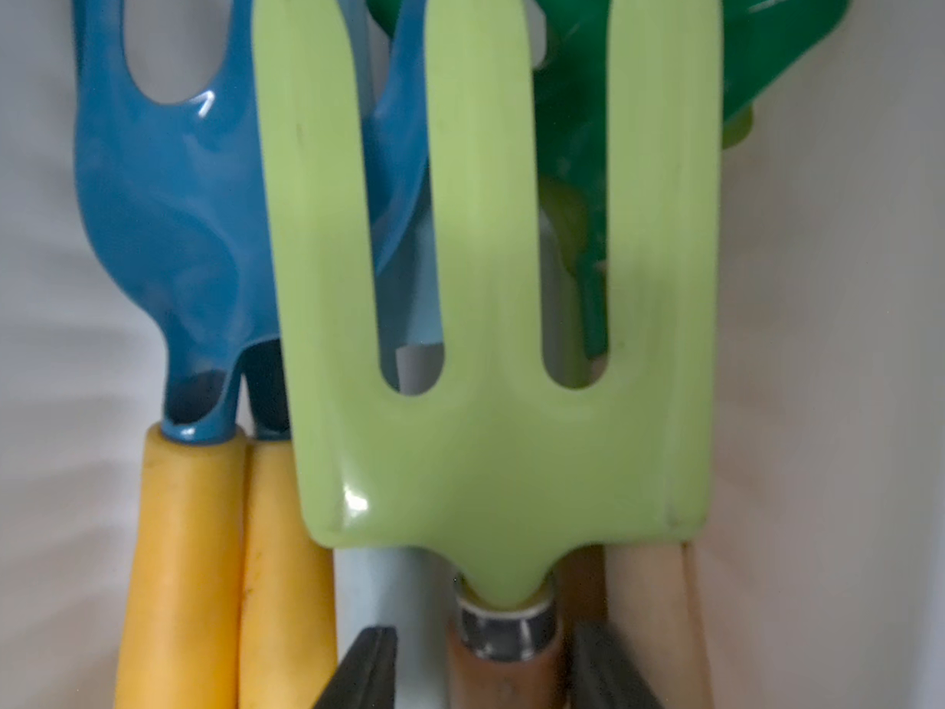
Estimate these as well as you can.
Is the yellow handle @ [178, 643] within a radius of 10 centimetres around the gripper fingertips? Yes.
